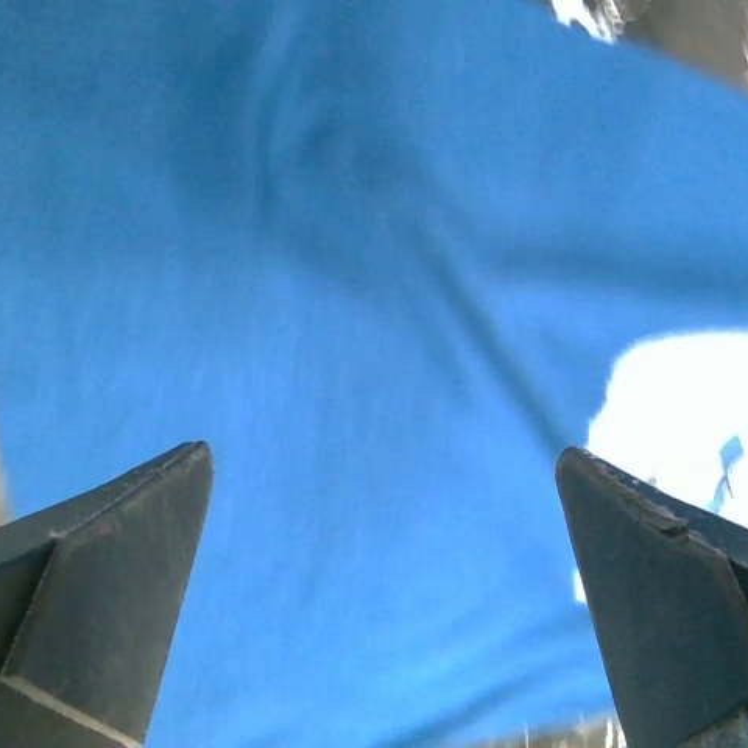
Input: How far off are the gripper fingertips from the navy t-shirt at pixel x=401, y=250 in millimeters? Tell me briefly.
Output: 97 millimetres.
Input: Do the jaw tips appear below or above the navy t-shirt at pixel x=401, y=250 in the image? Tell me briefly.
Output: In the image, the jaw tips are below the navy t-shirt at pixel x=401, y=250.
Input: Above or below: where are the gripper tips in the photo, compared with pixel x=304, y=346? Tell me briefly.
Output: In the photo, the gripper tips are below pixel x=304, y=346.
